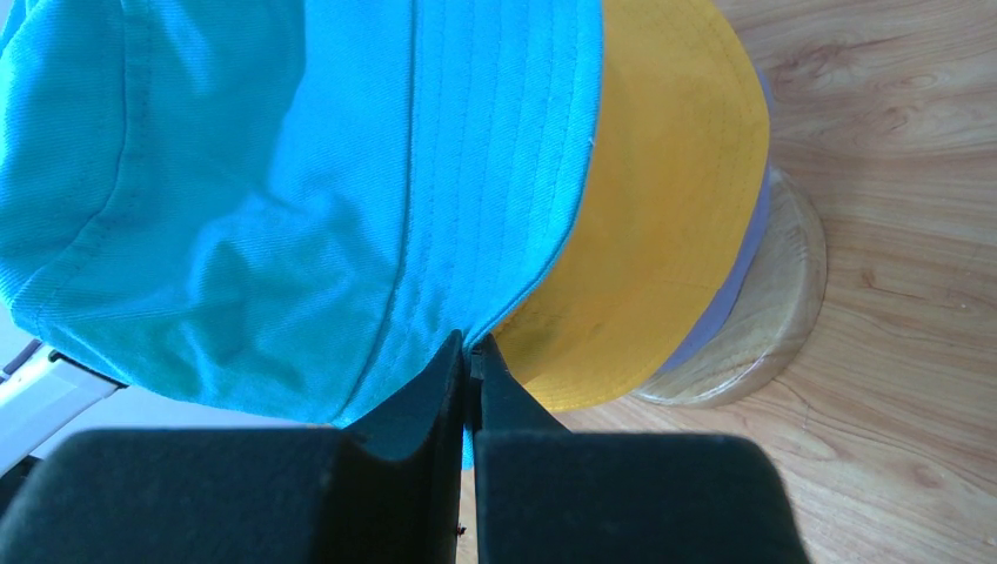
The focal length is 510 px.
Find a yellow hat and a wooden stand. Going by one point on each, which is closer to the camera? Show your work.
Yellow hat: at (596, 328), depth ~ 17.1 cm
Wooden stand: at (742, 358), depth ~ 24.9 cm
Comparison: 17.1 < 24.9
Answer: yellow hat
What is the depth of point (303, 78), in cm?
15.7
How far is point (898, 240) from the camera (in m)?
0.221
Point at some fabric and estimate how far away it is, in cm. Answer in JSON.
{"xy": [295, 165], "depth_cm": 16.1}
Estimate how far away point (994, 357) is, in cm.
18.8
